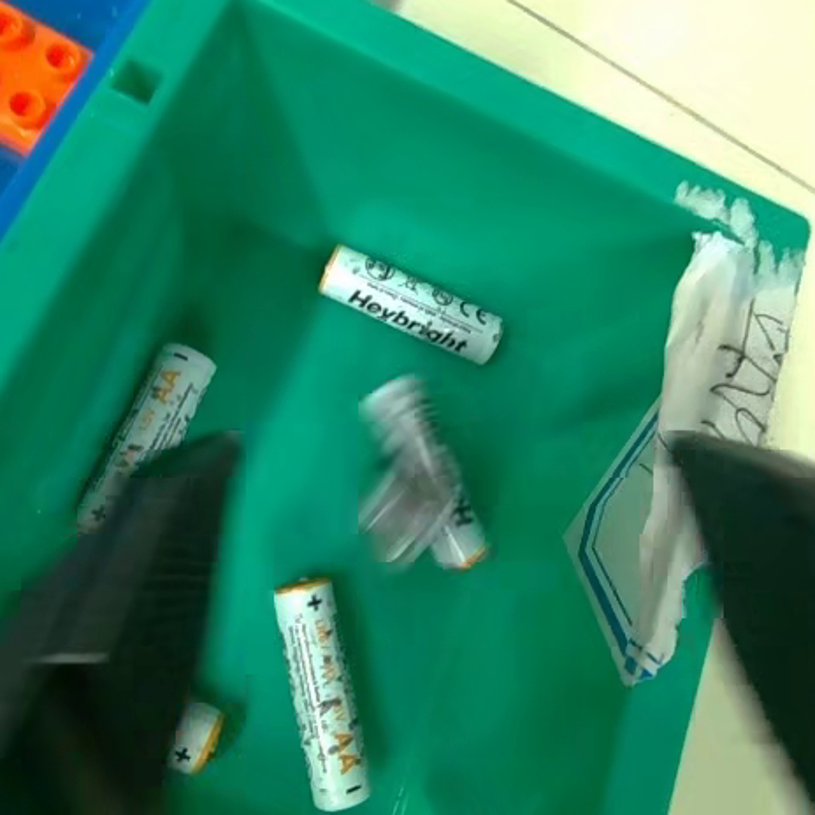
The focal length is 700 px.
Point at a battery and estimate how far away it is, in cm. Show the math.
Position in the image: (329, 726)
Endpoints: (294, 701), (351, 689)
Apparent size = sqrt((351 - 294)**2 + (701 - 689)**2) = 58 px
Physical size ~ 1.4 cm
Depth = focal length * physical size / apparent size = 700 * 1.4 / 58 = 16.9 cm
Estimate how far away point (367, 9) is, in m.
0.124
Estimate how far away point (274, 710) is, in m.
0.173
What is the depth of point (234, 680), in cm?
17.2
